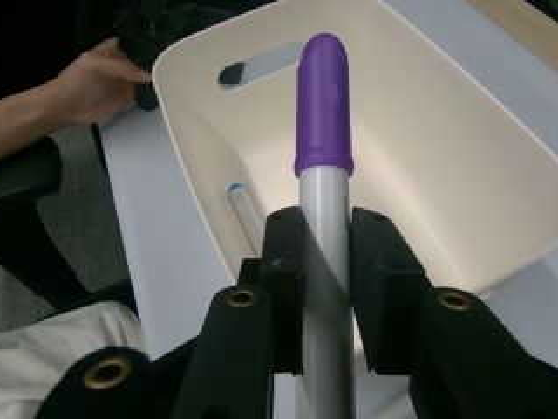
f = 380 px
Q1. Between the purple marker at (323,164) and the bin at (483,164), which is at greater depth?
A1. Between the purple marker at (323,164) and the bin at (483,164), the more distant from the lens is the bin.

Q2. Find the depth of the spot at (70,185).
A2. Relative to the camera, the spot at (70,185) sits at a depth of 1362mm.

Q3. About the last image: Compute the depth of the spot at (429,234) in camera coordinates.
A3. The spot at (429,234) has a depth from the camera of 331mm.

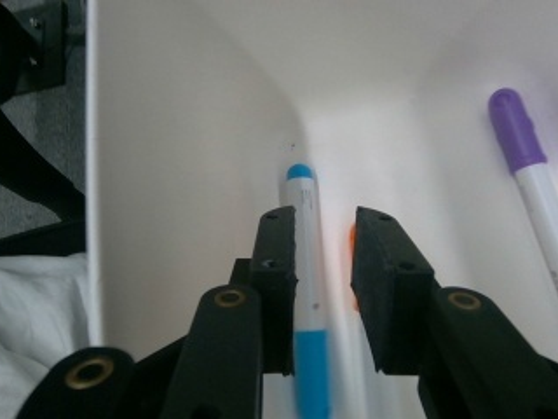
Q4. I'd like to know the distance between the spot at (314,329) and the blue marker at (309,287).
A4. The direct distance between the spot at (314,329) and the blue marker at (309,287) works out to 20mm.

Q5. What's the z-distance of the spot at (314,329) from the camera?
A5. The spot at (314,329) has a depth from the camera of 186mm.

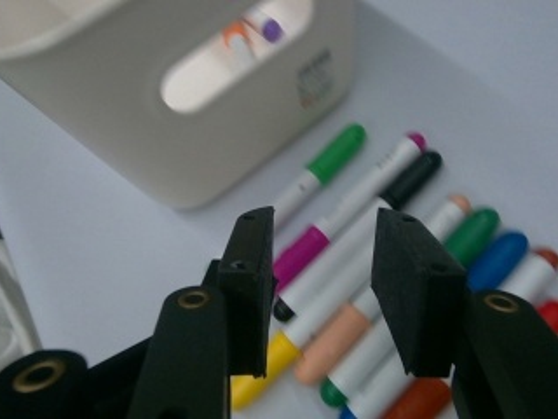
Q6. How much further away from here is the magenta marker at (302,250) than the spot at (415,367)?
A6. Subtracting the depth of the spot at (415,367) from that of the magenta marker at (302,250) gives 142mm.

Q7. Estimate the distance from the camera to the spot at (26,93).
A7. The range from the camera to the spot at (26,93) is 142mm.

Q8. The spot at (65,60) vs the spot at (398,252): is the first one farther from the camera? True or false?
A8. true

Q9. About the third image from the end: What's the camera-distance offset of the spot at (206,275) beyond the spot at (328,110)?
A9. The spot at (206,275) is farther from the camera than the spot at (328,110) by 237mm.

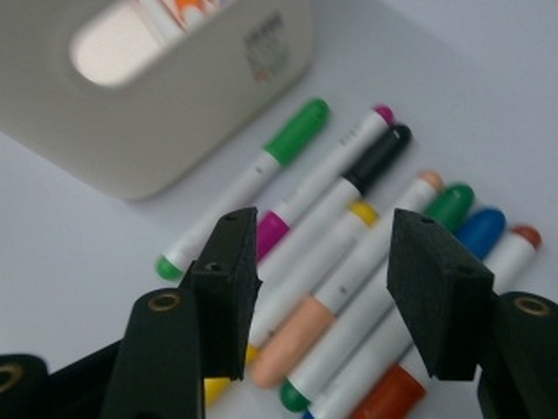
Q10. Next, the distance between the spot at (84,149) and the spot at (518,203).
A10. The 3D distance between the spot at (84,149) and the spot at (518,203) comes to 214mm.

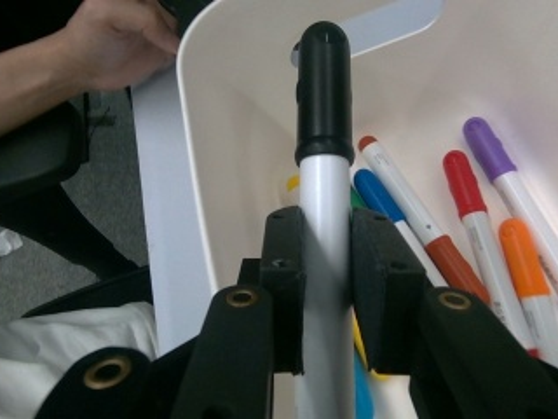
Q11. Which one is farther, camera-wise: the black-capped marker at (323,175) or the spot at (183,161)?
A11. Of the pair the black-capped marker at (323,175) and the spot at (183,161), the one farther out is the spot at (183,161).

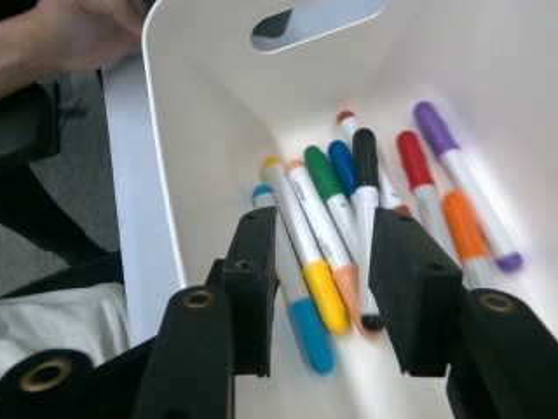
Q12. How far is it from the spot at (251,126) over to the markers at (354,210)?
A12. Measured point to point, the spot at (251,126) and the markers at (354,210) are 95mm apart.

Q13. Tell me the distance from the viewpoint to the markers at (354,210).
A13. The estimated depth of the markers at (354,210) from the camera is 257mm.

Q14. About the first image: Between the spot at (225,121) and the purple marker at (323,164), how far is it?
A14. The straight-line distance between the purple marker at (323,164) and the spot at (225,121) is 275mm.

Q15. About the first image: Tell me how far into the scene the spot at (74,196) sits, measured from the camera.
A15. The spot at (74,196) has a depth from the camera of 1334mm.

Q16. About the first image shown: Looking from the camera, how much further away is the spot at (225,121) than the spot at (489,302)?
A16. The spot at (225,121) is farther from the camera than the spot at (489,302) by 62mm.

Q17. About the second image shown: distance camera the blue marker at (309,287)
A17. The blue marker at (309,287) is at a depth of 192mm.

